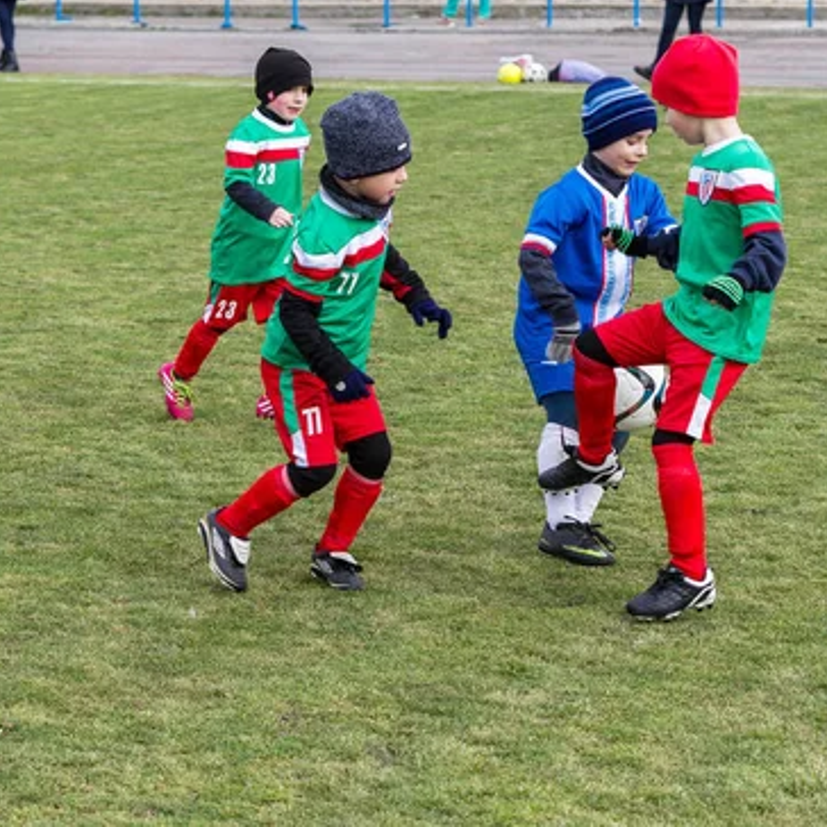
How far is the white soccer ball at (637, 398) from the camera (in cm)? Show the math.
Edge pixels: (640, 366), (640, 430)
Actual size ≈ 21.3 cm
Apparent size = 430 - 366 = 64 px
Focal length ≈ 2120 px
Depth = focal length · actual size / apparent size = 2120 · 21.3 / 64 = 705.6 cm
